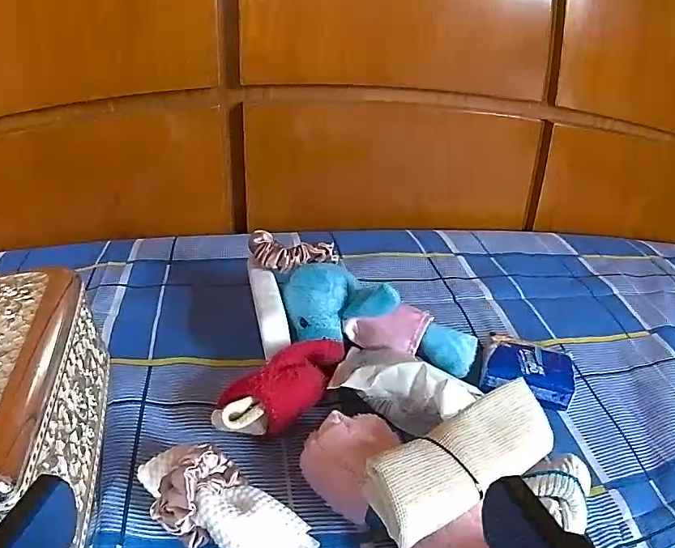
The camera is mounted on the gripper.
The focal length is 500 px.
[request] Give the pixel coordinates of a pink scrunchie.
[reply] (178, 506)
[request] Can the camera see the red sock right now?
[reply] yes
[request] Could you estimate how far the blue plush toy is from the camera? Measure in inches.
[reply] 14.2 inches
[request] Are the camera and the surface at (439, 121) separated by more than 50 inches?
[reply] no
